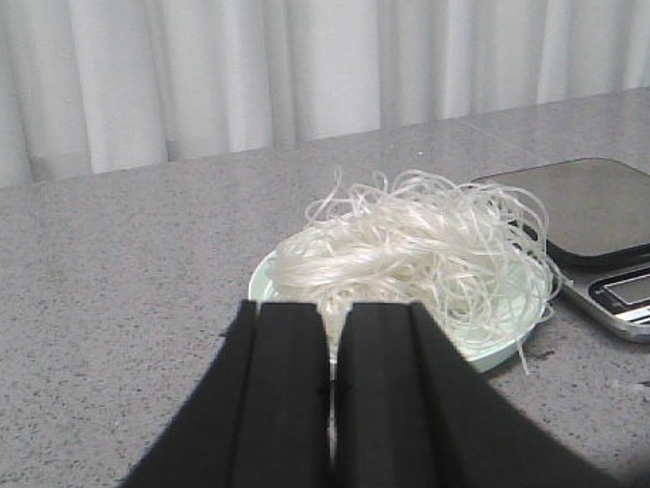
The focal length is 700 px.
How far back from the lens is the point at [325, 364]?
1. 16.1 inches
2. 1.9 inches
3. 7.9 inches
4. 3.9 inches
4. 3.9 inches
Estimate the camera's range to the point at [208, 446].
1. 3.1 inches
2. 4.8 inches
1. 3.1 inches
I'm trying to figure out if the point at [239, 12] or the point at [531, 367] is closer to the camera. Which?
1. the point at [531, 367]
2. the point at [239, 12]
1. the point at [531, 367]
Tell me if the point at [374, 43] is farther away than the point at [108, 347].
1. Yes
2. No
1. Yes
